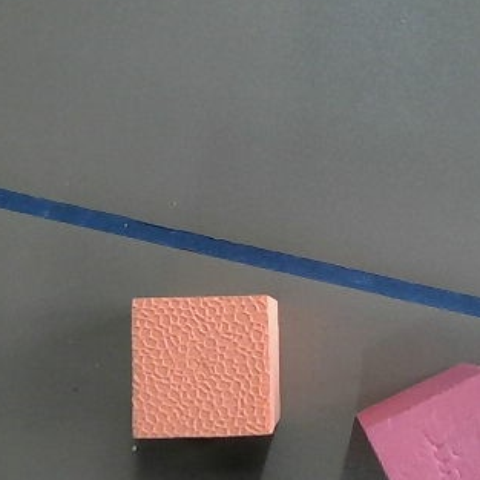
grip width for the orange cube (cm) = 6.3
